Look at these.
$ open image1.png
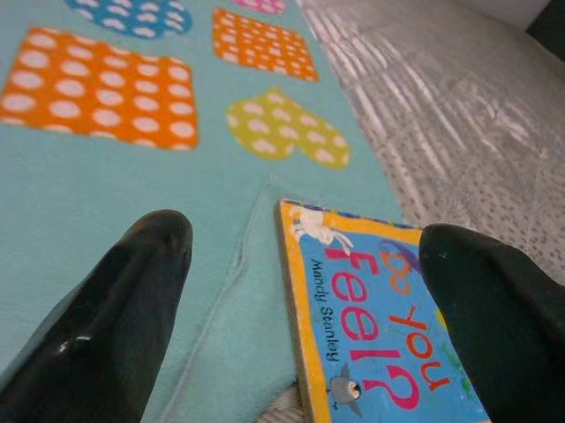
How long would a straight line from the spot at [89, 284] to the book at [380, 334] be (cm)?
19.6
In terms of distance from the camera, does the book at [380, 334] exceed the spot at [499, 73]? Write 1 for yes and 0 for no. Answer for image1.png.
0
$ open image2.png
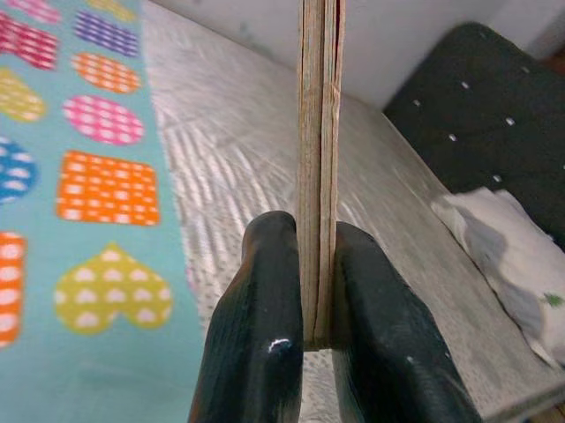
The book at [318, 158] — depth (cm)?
8.3
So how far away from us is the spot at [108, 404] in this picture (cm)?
33.7
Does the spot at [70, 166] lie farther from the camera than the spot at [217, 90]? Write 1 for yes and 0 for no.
0
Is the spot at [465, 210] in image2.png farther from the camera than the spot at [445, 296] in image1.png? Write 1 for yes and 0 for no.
1
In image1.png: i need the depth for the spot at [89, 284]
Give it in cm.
6.4
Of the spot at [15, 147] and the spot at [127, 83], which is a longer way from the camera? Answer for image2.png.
spot at [127, 83]
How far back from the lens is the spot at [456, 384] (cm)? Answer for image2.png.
5.6
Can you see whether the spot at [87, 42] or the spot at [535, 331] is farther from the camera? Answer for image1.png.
spot at [87, 42]
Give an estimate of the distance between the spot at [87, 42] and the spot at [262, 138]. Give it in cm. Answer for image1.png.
18.3
